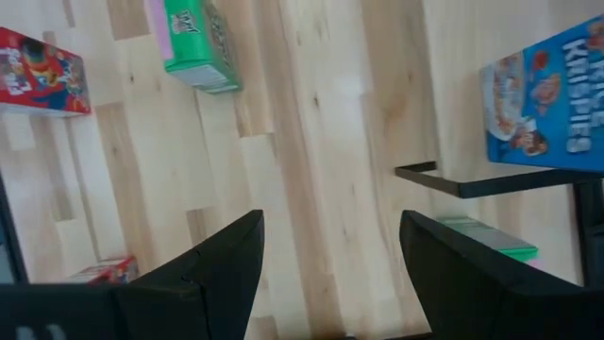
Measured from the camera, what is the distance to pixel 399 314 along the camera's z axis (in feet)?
1.326

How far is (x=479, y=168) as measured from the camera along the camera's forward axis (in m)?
0.236

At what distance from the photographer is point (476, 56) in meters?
0.228

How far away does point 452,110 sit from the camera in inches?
9.15

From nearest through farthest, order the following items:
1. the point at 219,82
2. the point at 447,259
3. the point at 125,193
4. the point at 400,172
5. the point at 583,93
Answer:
the point at 447,259 → the point at 583,93 → the point at 219,82 → the point at 400,172 → the point at 125,193

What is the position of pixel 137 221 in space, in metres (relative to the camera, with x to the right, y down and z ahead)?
(-0.221, 0.065, 0.399)

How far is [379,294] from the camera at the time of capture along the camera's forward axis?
0.402 meters

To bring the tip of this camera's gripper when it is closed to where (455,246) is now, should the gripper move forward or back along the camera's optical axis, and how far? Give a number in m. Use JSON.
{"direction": "back", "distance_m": 0.034}

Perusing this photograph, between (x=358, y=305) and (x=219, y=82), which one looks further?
(x=358, y=305)

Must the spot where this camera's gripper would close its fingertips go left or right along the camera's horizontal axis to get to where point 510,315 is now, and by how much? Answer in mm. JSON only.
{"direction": "right", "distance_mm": 28}

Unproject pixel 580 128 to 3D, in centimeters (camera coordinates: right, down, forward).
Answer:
(13.9, -2.2, 15.1)

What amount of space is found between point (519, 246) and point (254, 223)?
0.930ft

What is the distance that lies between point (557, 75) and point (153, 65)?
401 millimetres

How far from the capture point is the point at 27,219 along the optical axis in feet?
1.319

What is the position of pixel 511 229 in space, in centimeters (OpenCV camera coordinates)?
(26.8, 7.3, 39.0)

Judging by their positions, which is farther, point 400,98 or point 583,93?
point 400,98

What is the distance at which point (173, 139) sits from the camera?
15.28 inches

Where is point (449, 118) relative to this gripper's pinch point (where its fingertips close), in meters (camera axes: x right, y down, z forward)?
(0.101, -0.060, 0.124)

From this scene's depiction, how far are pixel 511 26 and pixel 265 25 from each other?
26.1cm

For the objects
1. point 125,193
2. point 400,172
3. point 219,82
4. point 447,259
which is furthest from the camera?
point 125,193

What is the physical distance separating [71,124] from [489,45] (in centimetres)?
47.0

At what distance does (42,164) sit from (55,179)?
2.5 cm

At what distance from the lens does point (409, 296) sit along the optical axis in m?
0.401

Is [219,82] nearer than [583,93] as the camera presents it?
No

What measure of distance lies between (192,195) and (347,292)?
0.786 feet

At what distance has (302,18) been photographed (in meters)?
0.371

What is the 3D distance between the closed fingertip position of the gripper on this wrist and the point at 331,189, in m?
0.282
